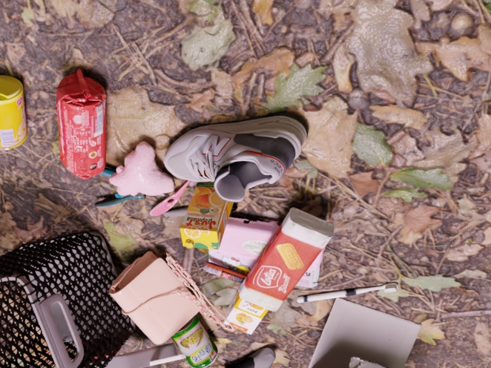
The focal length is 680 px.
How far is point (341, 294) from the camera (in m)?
1.21
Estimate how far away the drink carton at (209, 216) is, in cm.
108.5
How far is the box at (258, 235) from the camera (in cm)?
117.9
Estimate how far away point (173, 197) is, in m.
1.14
